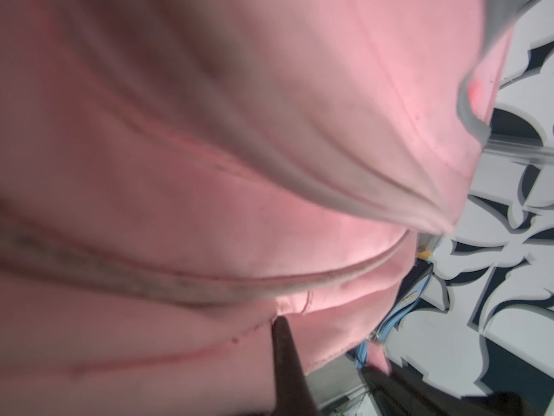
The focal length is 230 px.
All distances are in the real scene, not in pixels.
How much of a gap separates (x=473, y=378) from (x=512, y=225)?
380 mm

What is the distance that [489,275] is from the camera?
2.142 ft

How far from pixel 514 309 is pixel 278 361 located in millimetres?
811

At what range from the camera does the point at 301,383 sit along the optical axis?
6.4 centimetres

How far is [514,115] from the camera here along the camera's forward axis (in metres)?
0.615

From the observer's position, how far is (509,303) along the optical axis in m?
0.617

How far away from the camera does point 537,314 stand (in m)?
0.586

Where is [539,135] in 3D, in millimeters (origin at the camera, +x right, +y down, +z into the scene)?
(680, -176, 632)

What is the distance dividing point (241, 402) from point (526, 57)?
743mm

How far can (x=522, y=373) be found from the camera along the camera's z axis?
570 mm

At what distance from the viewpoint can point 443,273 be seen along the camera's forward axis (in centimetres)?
70.6

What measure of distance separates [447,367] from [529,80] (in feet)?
2.178

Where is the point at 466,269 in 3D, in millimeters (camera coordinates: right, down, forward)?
(525, 158, 681)

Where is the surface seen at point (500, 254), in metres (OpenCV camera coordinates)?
(0.592, 0.115, 0.654)

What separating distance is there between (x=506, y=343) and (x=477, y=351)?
0.062 metres

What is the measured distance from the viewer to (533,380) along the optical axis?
1.836 feet

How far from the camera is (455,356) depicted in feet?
2.090
